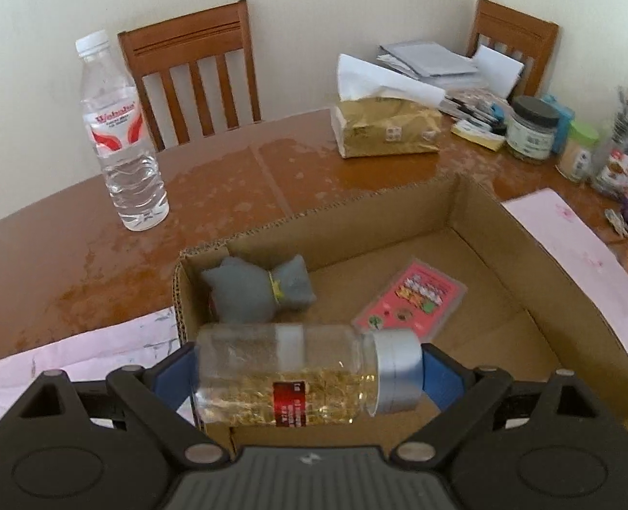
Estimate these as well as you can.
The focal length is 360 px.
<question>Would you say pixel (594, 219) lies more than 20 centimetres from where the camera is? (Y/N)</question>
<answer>Y</answer>
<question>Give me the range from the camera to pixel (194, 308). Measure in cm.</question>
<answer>23.0 centimetres</answer>
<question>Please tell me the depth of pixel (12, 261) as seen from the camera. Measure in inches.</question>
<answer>13.9 inches</answer>
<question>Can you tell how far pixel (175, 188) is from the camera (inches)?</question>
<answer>16.6 inches</answer>
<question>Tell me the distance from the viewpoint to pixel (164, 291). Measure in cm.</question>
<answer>31.3 centimetres</answer>
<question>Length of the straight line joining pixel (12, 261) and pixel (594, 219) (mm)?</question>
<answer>757 millimetres</answer>
